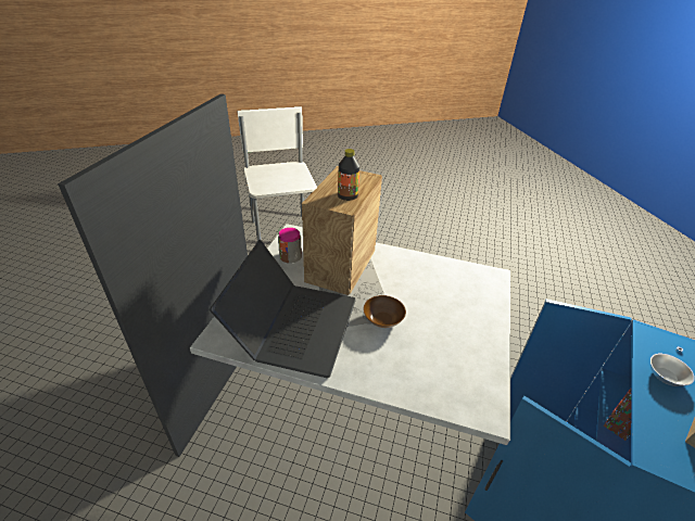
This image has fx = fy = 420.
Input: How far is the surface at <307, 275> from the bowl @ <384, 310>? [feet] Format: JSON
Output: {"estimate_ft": 1.0}
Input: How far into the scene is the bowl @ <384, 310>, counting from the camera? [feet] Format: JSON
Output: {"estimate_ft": 4.7}
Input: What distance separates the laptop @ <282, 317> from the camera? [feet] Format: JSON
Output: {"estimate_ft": 4.5}
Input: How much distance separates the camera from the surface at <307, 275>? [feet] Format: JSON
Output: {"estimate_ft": 4.9}
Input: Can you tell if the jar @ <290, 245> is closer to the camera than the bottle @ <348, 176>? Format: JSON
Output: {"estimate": false}
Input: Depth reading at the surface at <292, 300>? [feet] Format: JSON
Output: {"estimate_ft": 4.7}
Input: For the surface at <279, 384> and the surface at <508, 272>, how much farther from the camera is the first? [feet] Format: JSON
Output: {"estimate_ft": 1.6}
